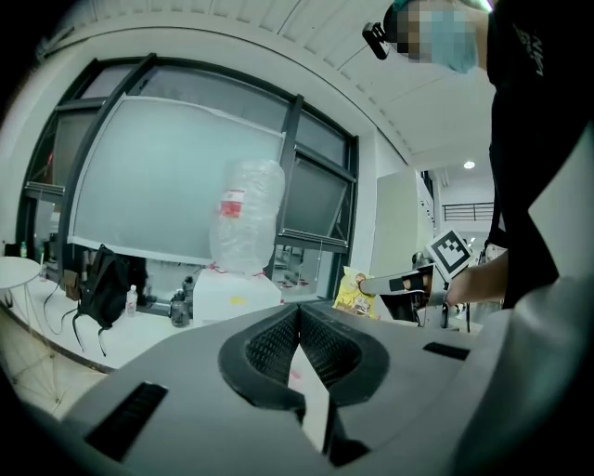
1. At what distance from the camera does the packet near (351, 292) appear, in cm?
22.8 cm
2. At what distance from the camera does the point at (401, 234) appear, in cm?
109.5 cm
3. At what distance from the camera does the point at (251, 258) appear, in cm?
46.5 cm
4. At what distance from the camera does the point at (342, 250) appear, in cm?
154.4 cm
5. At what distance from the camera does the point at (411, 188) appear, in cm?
104.7 cm
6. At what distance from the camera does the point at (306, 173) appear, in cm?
136.1 cm
